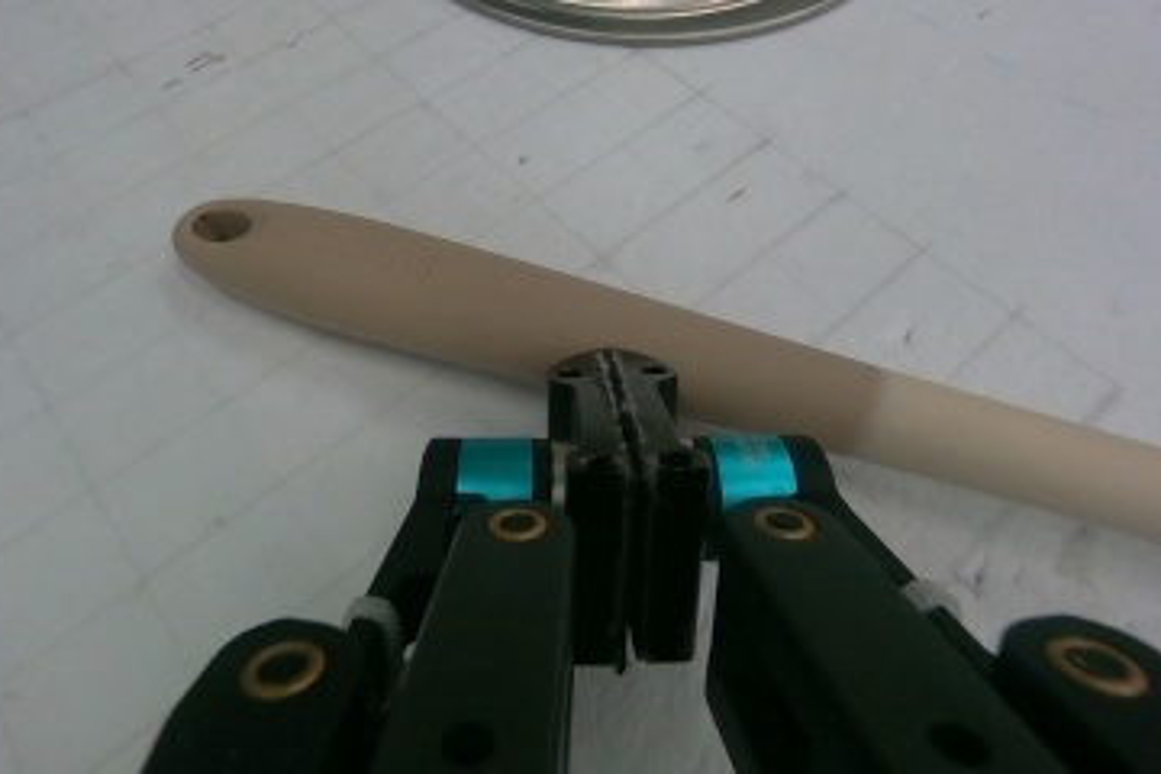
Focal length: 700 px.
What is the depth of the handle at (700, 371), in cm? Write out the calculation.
Real size ≈ 1.4 cm
Edge pixels: (689, 413), (715, 316)
Size in pixels = √((715 - 689)² + (413 - 316)²) = 100 px
Depth = focal length × real size / size in pixels = 700 × 1.4 / 100 = 9.8 cm
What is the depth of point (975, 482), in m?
0.106
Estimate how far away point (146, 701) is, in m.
0.099
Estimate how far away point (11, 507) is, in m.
0.113
